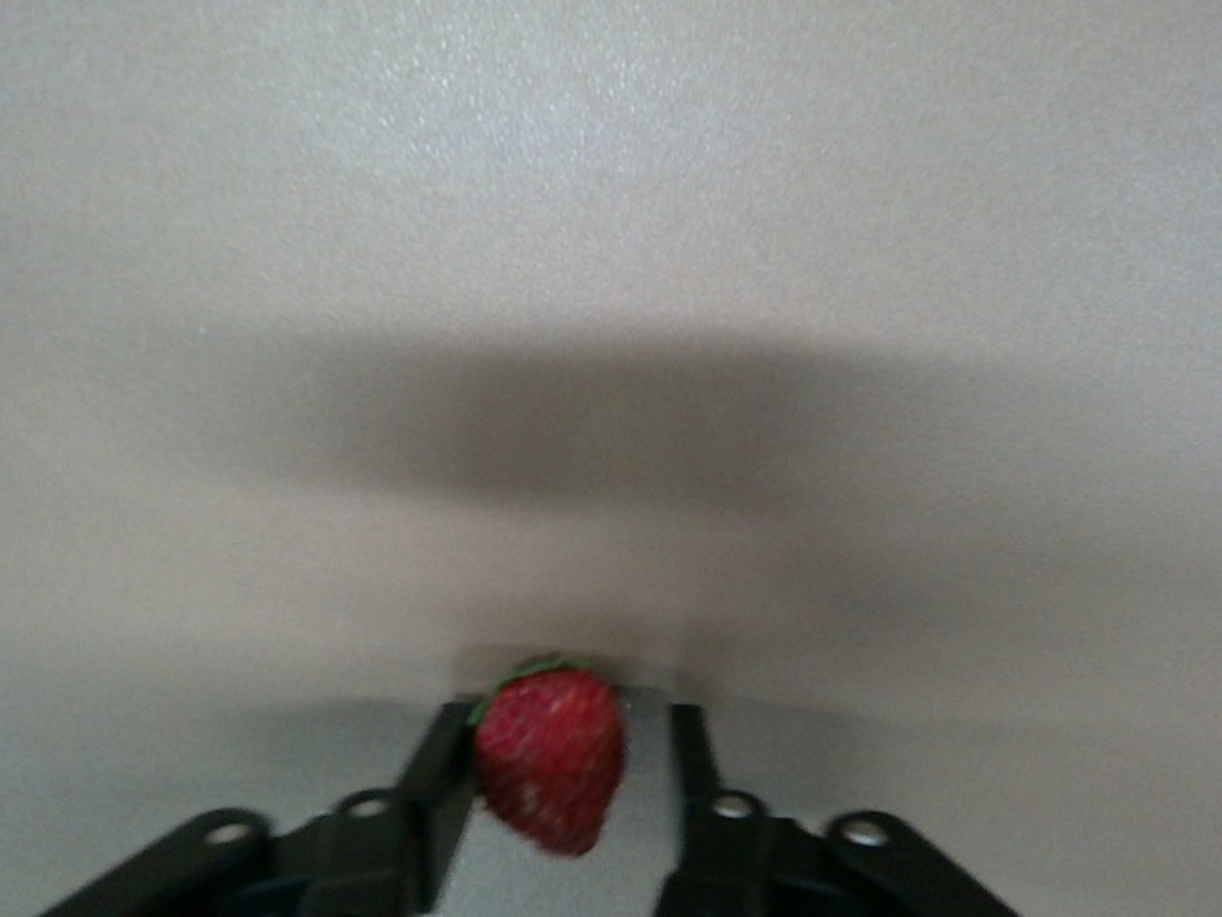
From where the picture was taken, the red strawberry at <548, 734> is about 137 millimetres away.
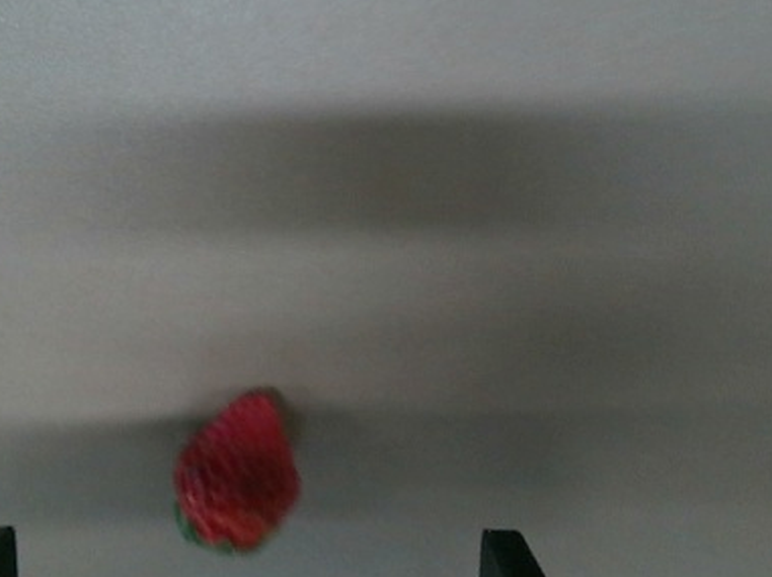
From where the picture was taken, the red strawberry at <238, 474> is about 190 millimetres away.
